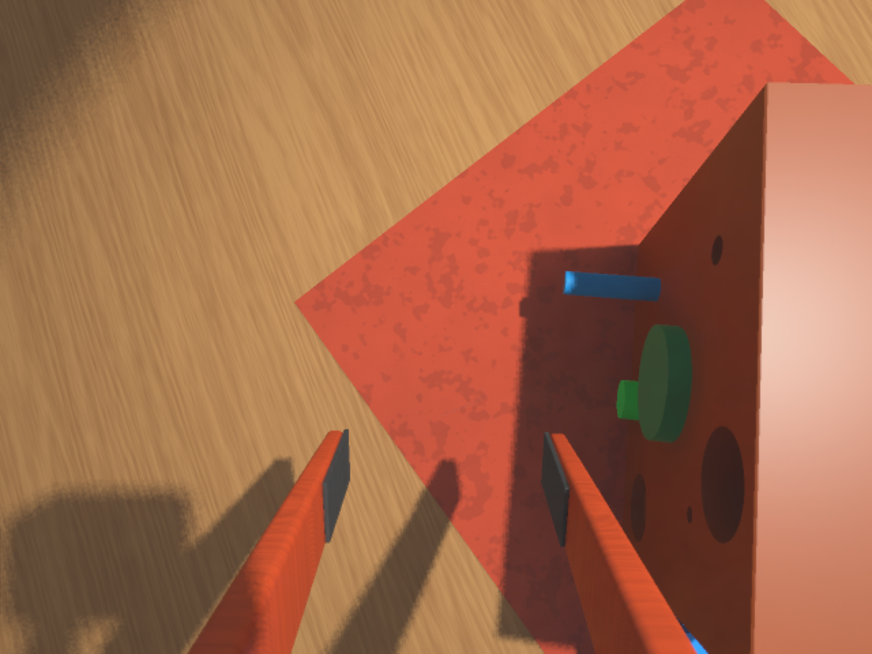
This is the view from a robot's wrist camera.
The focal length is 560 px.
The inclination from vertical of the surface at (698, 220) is 0 deg.
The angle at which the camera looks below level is 79 deg.
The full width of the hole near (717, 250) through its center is 0.9 centimetres.
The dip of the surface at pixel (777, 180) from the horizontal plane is 0 deg.
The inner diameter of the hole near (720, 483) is 2.9 centimetres.
